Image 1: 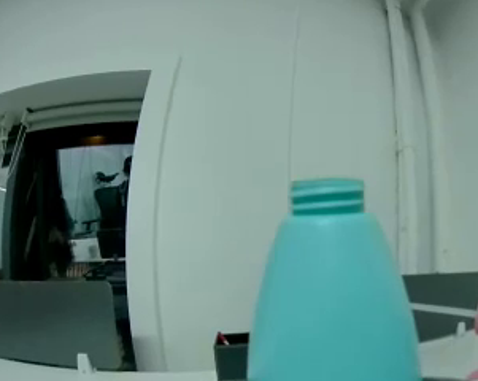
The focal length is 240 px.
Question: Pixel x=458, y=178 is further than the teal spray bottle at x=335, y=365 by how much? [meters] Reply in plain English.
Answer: 0.766 m farther.

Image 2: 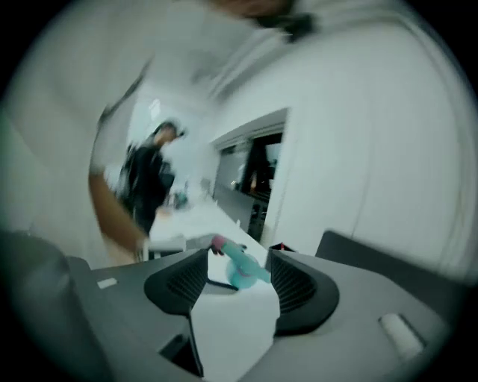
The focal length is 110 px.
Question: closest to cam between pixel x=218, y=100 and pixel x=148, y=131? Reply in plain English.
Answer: pixel x=148, y=131

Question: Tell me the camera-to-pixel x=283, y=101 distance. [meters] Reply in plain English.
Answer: It's roughly 0.770 m from the lens.

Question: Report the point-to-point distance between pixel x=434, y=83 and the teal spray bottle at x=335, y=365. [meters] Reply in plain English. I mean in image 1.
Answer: About 1.458 m, straight-line.

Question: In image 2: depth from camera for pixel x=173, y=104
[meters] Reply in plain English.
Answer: It's about 1.721 m away.

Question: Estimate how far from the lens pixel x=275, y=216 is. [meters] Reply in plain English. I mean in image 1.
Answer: It's about 0.853 m away.

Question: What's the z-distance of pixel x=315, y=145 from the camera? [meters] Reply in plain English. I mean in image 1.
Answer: 0.933 m from the camera.

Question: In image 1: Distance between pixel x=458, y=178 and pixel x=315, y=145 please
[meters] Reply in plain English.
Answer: I get 0.687 m.

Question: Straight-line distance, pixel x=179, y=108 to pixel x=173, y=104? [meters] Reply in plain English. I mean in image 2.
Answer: 0.149 m

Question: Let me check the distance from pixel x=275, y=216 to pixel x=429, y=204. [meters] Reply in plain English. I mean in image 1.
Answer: Around 0.724 m.

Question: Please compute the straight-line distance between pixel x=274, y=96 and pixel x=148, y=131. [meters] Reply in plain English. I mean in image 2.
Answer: Straight line: 2.223 m.

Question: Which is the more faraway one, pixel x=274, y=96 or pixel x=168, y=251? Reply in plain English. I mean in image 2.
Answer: Pixel x=274, y=96 is the farther one.

